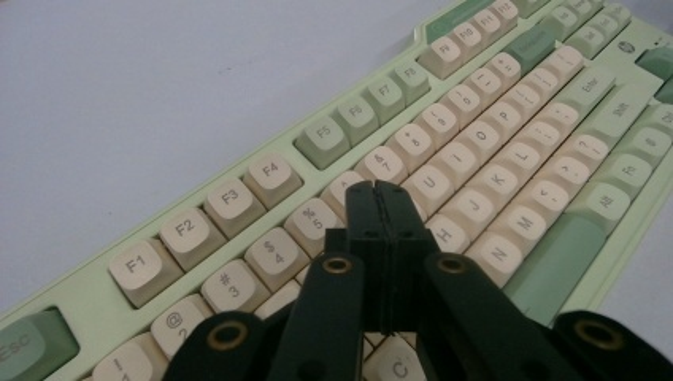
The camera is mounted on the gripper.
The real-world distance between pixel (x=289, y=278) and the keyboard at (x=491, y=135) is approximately 4.3 inches.
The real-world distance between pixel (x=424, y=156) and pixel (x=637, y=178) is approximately 3.7 inches.
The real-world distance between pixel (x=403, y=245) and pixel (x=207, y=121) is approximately 6.4 inches.
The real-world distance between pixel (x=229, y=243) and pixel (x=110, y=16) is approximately 9.0 inches.
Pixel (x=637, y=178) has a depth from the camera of 5.9 inches.
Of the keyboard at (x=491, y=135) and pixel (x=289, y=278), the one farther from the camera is the keyboard at (x=491, y=135).
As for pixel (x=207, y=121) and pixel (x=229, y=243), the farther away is pixel (x=207, y=121).
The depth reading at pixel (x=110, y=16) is 9.8 inches.
